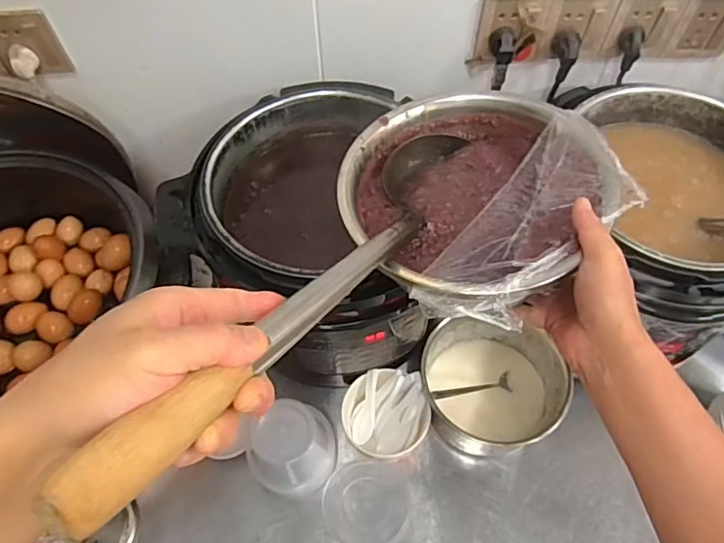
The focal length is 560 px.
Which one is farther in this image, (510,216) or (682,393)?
(510,216)

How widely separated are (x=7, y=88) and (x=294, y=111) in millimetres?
354

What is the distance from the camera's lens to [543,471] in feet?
2.663

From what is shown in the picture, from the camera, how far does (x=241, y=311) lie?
33.1cm

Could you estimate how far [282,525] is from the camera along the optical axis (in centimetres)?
75.6

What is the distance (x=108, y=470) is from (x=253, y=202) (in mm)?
569

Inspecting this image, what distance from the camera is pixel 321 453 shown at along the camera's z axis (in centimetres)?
75.0

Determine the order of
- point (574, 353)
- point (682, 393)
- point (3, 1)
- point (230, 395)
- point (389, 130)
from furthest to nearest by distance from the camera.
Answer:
point (3, 1)
point (389, 130)
point (574, 353)
point (682, 393)
point (230, 395)

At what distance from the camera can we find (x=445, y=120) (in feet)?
2.001

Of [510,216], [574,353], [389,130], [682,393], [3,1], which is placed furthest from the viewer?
[3,1]

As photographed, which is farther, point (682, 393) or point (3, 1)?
point (3, 1)

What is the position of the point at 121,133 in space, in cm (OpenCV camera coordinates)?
(-38.6, -22.2, 90.6)

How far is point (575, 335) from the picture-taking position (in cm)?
45.7

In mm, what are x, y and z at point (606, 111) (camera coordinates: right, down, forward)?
(330, -216, 762)

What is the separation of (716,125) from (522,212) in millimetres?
444

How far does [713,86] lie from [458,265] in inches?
24.97

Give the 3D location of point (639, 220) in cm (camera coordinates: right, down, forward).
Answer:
(35.1, -6.5, 71.3)

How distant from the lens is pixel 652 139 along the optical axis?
2.586 feet

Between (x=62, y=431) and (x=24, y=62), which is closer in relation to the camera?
(x=62, y=431)

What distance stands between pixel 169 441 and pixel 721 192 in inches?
29.65

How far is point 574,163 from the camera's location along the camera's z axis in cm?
53.5

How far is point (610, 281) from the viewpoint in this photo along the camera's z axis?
437 millimetres

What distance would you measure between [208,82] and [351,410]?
0.518 m
